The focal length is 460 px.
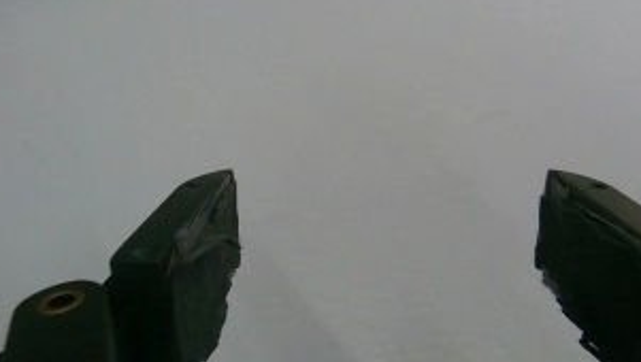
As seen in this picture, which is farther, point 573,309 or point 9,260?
point 9,260

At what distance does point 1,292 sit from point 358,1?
0.228 meters

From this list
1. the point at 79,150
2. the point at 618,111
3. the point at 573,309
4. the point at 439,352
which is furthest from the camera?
the point at 618,111

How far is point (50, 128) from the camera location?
0.209 meters

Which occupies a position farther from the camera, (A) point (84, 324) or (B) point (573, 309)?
(B) point (573, 309)

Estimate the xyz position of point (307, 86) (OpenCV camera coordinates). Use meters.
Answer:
(-0.006, -0.049, 0.237)

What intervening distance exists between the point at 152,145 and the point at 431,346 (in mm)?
145

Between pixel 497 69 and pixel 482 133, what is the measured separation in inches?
2.01

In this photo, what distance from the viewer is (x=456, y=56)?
0.262 meters

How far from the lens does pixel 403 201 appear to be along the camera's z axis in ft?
0.681

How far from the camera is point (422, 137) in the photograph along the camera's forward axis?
0.228 metres

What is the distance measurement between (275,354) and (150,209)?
7.9cm

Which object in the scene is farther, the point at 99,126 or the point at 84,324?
the point at 99,126

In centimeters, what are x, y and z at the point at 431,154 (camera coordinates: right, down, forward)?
(5.4, -1.3, 22.3)

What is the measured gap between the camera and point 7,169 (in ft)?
0.646

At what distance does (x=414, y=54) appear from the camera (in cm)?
25.8

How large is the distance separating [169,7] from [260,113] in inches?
3.49

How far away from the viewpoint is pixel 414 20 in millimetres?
274

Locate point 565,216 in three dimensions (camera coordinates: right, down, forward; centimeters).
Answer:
(4.7, 0.7, 8.6)

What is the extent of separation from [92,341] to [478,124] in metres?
0.213

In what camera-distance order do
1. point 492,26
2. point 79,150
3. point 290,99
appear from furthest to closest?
point 492,26 → point 290,99 → point 79,150

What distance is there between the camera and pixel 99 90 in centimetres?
22.2

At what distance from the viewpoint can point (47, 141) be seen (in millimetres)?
205
